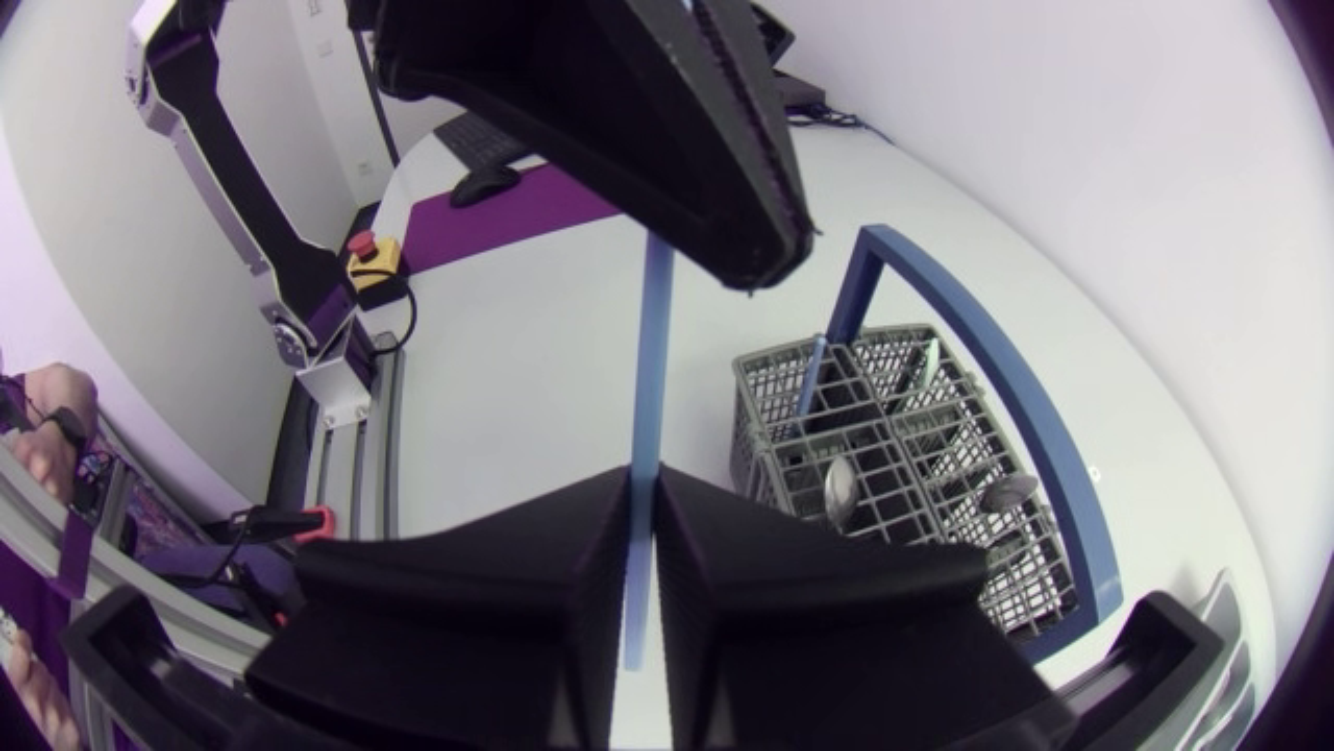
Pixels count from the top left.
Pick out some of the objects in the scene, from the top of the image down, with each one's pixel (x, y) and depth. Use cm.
- black keyboard: [476, 142], 89.2 cm
- black computer mouse: [482, 184], 70.4 cm
- purple mat: [547, 201], 69.1 cm
- metal spoon: [841, 489], 17.9 cm
- metal spoon: [1007, 493], 18.7 cm

